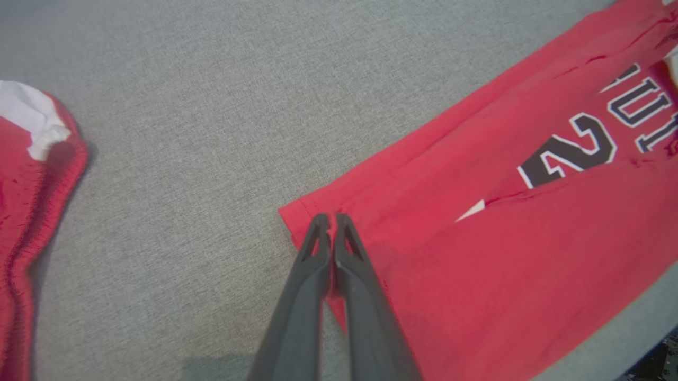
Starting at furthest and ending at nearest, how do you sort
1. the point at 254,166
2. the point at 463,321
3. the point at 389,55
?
1. the point at 389,55
2. the point at 254,166
3. the point at 463,321

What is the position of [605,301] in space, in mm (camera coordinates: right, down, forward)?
(153, 57, 141)

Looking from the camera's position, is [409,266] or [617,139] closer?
[409,266]

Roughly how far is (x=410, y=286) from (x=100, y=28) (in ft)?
0.967

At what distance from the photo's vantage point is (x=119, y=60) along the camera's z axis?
179 mm

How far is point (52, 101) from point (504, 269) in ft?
0.986

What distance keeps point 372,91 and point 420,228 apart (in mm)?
95

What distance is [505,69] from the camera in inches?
7.07

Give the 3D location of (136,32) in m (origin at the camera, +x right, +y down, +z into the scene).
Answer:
(-0.153, -0.129, 0.189)

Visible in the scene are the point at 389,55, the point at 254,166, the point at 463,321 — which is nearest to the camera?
the point at 463,321

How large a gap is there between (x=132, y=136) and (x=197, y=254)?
9.0 centimetres

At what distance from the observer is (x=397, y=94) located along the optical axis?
0.171 m

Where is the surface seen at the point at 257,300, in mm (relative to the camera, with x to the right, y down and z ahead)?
(-44, 53, 139)

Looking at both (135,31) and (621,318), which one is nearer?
(621,318)

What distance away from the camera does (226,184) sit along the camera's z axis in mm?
152

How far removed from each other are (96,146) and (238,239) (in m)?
0.113

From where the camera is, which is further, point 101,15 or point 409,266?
point 101,15

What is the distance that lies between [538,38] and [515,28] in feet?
0.064

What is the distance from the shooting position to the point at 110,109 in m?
0.166

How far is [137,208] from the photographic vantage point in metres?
0.148

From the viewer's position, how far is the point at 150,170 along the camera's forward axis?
0.506ft

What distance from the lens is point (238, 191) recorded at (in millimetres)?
152

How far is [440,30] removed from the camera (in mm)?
187
